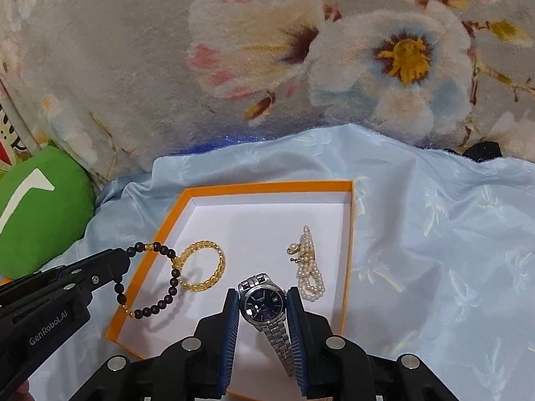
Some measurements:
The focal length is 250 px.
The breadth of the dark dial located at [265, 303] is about two centimetres.
